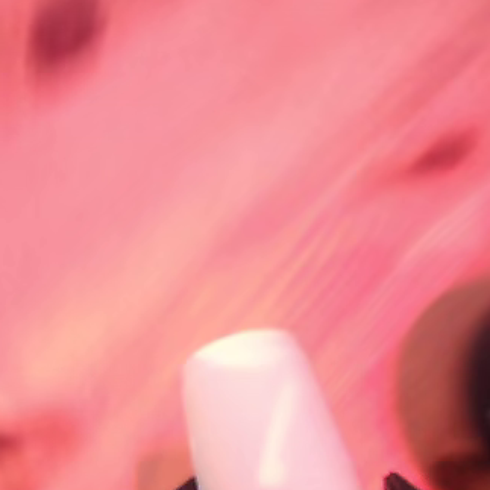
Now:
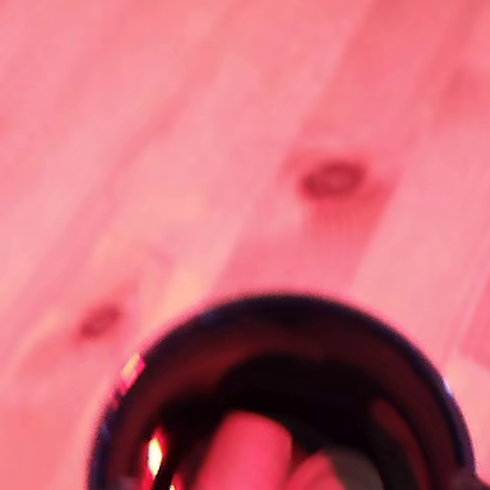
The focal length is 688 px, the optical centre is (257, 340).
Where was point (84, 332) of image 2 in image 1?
[425, 165]
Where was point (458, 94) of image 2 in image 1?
out of view
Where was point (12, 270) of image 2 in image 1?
[360, 86]
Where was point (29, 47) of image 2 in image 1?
out of view
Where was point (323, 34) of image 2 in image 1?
out of view
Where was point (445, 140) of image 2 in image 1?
out of view
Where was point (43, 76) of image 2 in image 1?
out of view
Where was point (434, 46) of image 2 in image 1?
out of view
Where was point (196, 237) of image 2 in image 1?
out of view
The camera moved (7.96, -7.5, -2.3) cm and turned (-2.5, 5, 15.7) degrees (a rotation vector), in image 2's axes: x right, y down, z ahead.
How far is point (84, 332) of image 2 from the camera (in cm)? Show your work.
In image 1: (425, 165)
Lens distortion: small
Without the rotation = (425, 165) rotated by (2.5, -5, -15.7) degrees = (308, 105)
Parallax in y = 105 − 332 = -227 px
Pixels from centre = 105 − 340 = -235 px
Depth = (focal length × move down − pixels from centre × move ahead) ÷ parallax = (688 × (-7.5) − (-235) × (-2.3)) ÷ (-227) = (-5160 − 540.5) ÷ (-227) = -5700.5 ÷ (-227) = 25.1 cm
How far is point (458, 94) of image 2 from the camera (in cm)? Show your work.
In image 1: out of view, so can't triangulate
Depth by eye ≈ 29.4 cm
